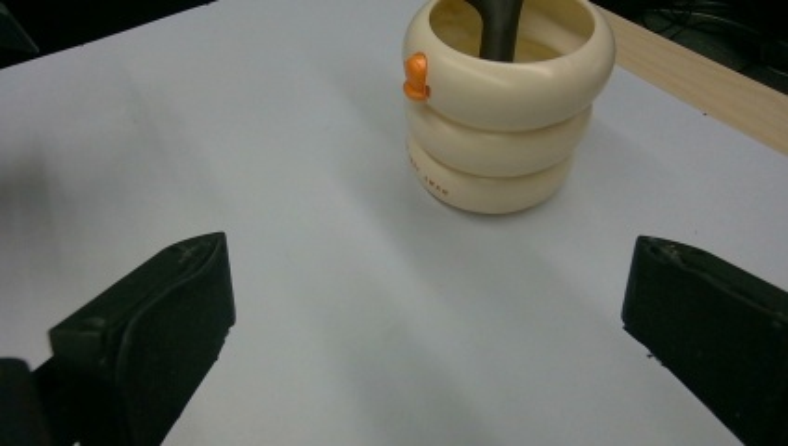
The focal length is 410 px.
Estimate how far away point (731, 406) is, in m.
0.068
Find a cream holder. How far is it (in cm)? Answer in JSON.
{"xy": [499, 116], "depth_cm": 18.1}
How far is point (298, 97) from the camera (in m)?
0.330
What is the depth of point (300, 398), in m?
0.193
